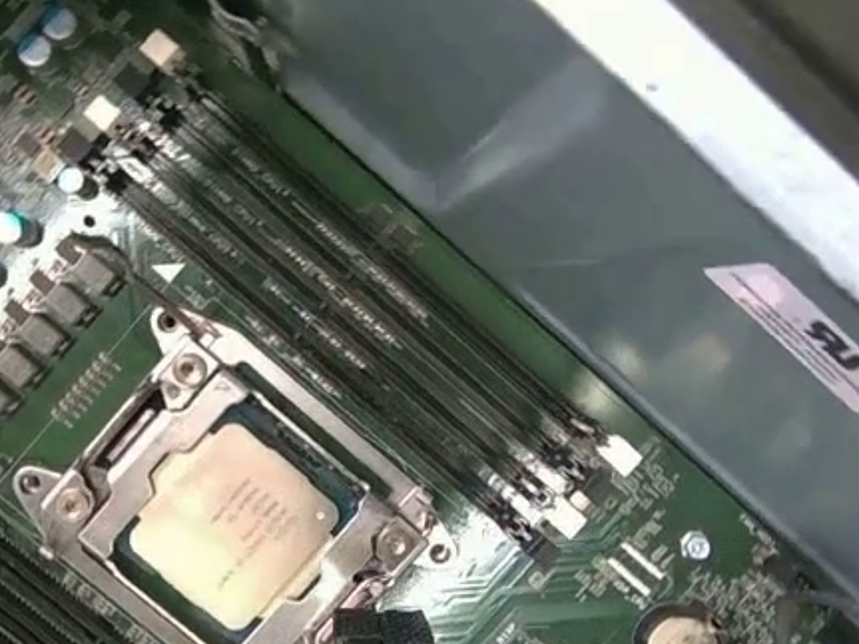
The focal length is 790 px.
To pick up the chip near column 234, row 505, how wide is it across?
4.9 centimetres
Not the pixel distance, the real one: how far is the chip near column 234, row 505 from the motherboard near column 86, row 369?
5.3 centimetres
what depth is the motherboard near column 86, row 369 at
20.7 centimetres
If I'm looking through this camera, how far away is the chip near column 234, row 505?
20.3 centimetres
